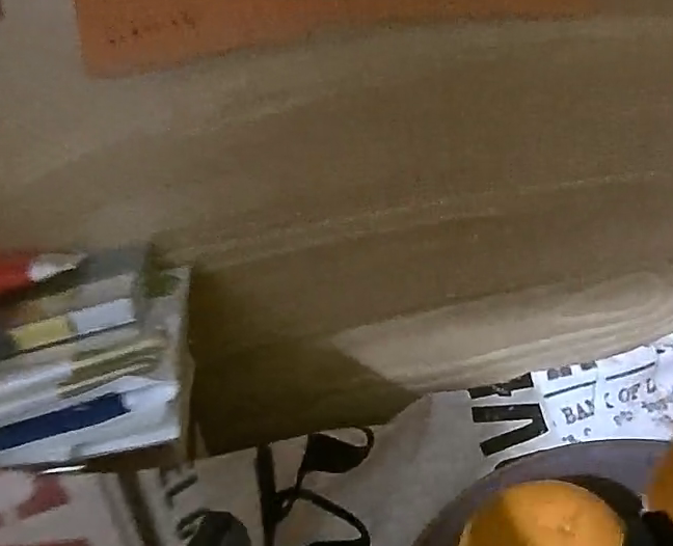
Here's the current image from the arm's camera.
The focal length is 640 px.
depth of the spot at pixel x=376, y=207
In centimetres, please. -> About 27.3cm.
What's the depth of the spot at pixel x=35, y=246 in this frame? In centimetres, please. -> About 25.1cm.
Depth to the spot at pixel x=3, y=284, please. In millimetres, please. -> About 231mm.
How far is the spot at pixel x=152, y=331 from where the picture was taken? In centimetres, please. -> About 20.6cm.
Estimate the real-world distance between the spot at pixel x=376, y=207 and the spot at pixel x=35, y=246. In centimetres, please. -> About 14.7cm.
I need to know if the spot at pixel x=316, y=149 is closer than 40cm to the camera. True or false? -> True.
